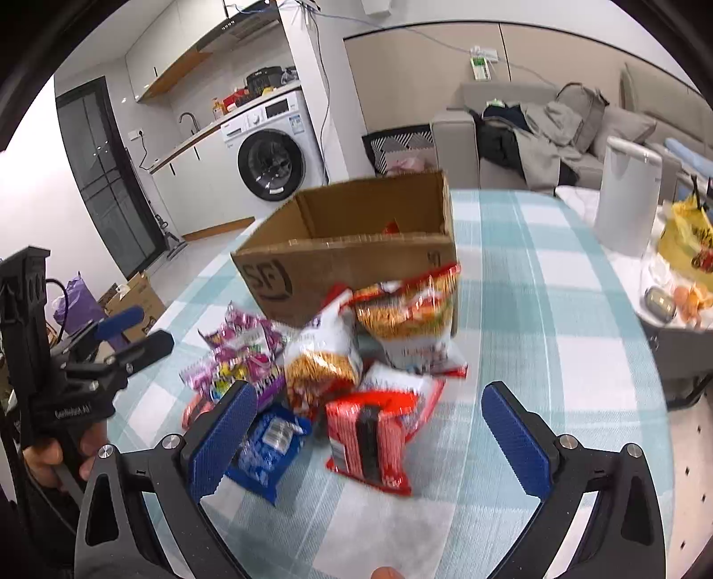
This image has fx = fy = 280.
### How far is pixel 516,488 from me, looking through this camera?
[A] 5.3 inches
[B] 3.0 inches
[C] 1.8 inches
A

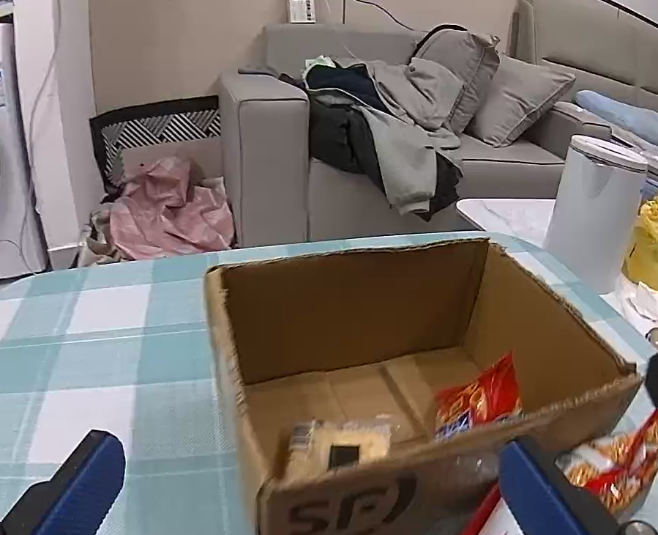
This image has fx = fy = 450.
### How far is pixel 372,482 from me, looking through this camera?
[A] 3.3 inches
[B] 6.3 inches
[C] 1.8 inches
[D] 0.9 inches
B

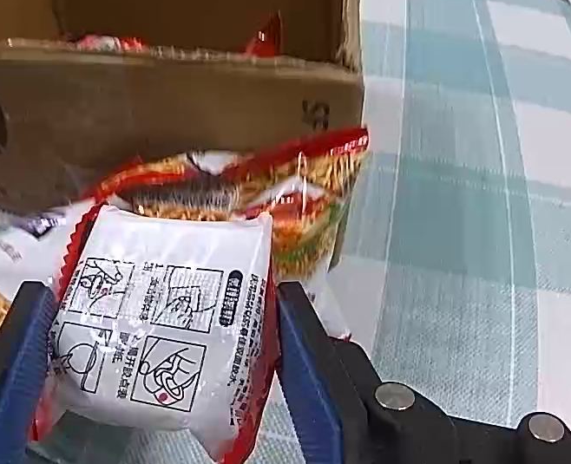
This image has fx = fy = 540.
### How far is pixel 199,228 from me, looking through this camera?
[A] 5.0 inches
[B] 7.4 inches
A

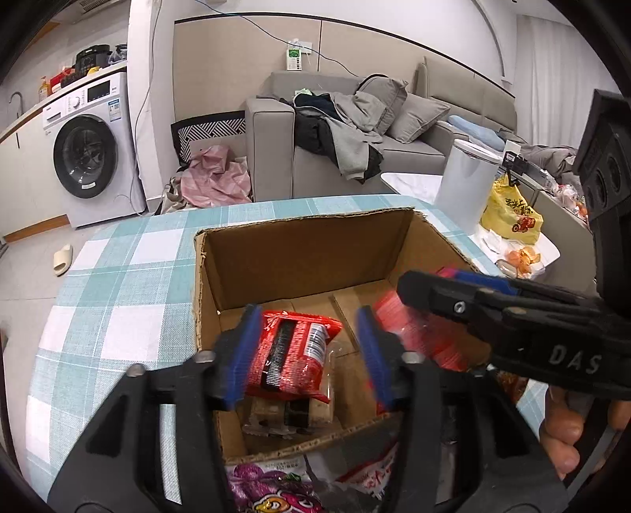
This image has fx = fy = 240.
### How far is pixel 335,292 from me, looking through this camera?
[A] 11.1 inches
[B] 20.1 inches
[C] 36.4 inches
A

